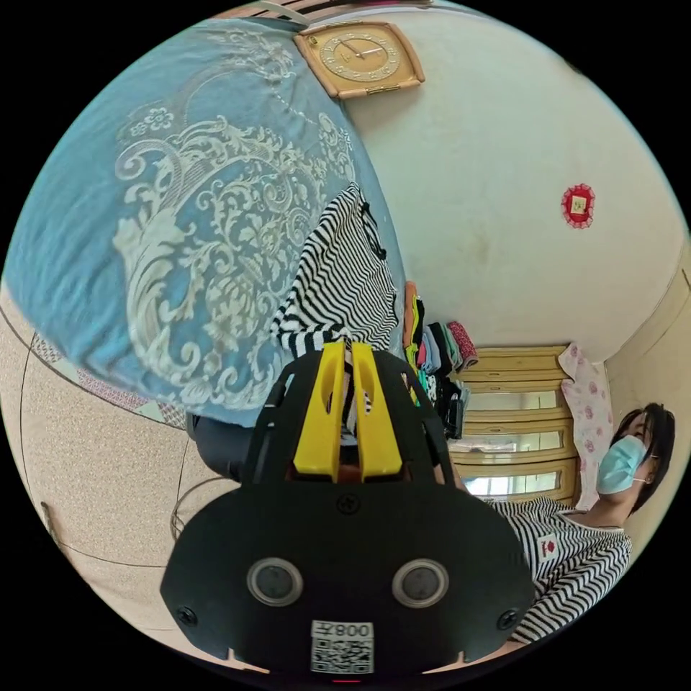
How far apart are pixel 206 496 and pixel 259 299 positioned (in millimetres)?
1053

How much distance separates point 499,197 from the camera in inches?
29.78

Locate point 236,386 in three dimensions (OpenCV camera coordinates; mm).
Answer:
(-143, 42, 233)

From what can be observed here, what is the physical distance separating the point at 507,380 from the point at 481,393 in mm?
342

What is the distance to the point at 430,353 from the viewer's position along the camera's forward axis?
1687 millimetres

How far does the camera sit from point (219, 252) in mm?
204

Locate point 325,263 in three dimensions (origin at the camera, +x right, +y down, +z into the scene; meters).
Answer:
(-0.054, -0.205, 0.441)

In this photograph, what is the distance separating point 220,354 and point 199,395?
0.056 metres

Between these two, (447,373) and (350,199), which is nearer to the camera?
(350,199)

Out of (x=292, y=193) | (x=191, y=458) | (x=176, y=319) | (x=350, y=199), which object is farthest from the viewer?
(x=191, y=458)

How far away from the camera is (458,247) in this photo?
1156mm

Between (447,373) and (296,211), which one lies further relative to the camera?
(447,373)

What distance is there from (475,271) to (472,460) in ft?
6.072

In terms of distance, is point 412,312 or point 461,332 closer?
point 412,312

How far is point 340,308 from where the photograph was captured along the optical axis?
50.4 cm

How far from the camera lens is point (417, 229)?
3.671 ft

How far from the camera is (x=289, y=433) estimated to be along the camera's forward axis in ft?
0.233

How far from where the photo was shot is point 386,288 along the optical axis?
34.33 inches

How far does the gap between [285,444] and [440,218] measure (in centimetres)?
139.7

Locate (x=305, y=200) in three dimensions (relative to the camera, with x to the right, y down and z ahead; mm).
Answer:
(-93, -325, 358)

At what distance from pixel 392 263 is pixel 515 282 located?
44.23 inches

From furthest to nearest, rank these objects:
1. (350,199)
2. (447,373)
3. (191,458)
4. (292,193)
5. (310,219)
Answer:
(447,373) → (191,458) → (350,199) → (310,219) → (292,193)

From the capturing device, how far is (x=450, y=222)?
3.321ft
